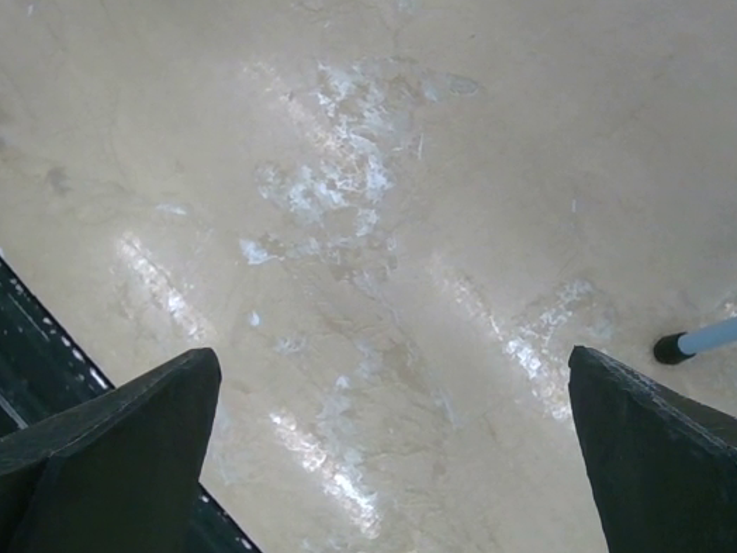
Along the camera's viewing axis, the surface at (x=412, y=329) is 42.5 cm out.
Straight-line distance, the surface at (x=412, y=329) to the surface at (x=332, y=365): 6.1 cm.
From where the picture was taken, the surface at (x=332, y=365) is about 43.0 cm away.
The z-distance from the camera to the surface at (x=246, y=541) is 42.6 cm.
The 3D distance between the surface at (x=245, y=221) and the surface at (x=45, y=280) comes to 15.7 cm.
